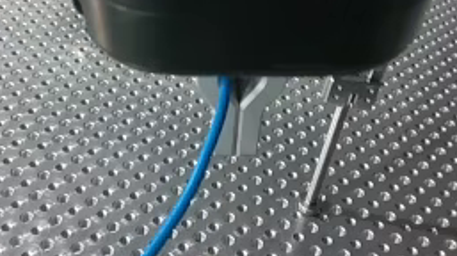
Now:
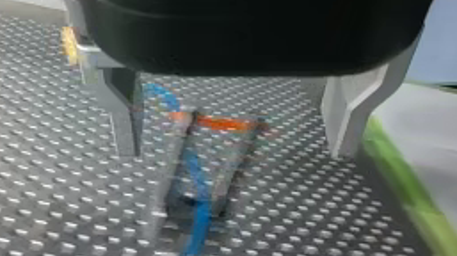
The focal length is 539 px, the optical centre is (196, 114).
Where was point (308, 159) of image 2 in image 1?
[454, 50]
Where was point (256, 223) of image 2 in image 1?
[401, 101]
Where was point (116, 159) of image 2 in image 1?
hidden
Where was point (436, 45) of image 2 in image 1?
out of view
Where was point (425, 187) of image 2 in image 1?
out of view
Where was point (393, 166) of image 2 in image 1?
out of view
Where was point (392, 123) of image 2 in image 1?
out of view
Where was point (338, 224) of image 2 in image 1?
out of view
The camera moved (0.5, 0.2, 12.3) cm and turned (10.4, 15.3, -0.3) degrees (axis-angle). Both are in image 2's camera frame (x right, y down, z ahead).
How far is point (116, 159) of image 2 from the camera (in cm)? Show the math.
In image 1: hidden, so can't triangulate
Depth by eye ~ 45.0 cm
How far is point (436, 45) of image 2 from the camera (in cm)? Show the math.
In image 1: out of view, so can't triangulate
Depth by eye ~ 90.3 cm
